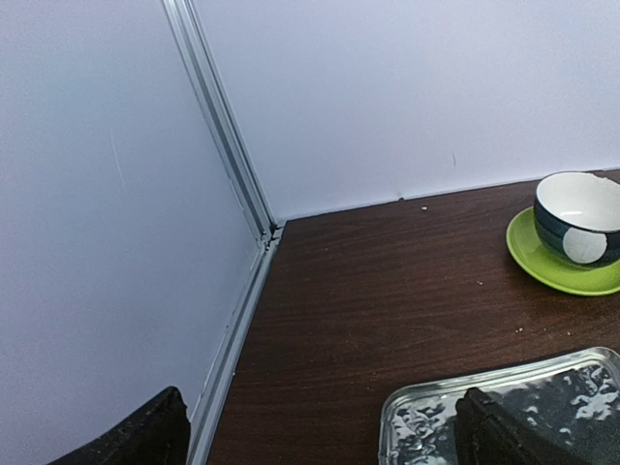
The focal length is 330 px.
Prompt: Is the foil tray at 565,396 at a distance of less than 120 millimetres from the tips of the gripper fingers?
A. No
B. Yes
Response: A

